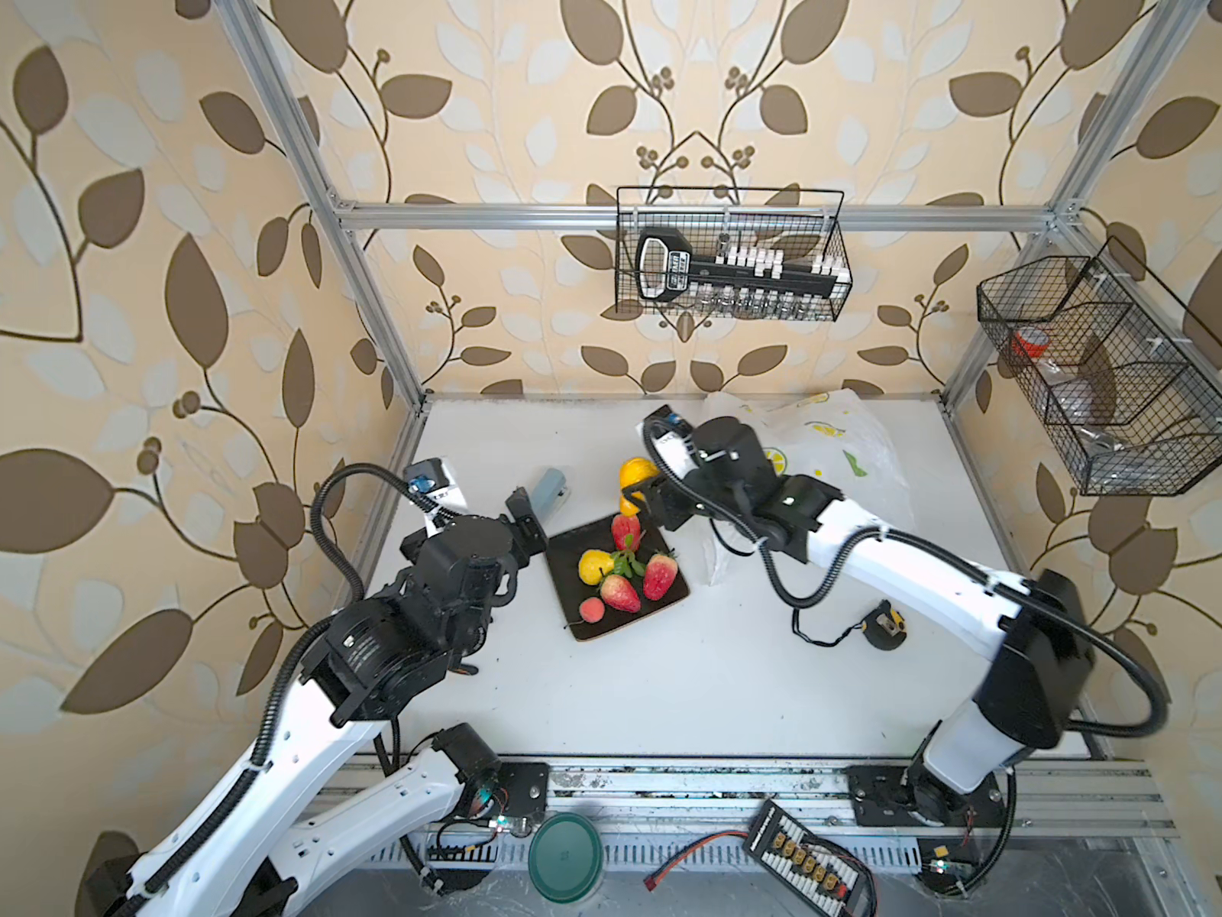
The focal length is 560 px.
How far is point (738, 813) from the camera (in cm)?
74.7
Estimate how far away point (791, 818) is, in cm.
72.3
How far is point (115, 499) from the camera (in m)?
0.581
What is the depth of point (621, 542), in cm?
94.8
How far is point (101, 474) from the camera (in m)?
0.566
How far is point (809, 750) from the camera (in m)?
0.789
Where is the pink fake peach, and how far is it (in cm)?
(593, 609), 88.6 cm
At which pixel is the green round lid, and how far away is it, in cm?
(566, 857), 62.5 cm
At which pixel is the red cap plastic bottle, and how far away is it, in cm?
(1065, 389), 71.3 cm
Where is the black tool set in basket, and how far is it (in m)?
(667, 270), 0.861 m
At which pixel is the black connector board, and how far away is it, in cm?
(799, 857), 69.5 cm
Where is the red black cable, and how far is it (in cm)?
(687, 850), 71.6 cm
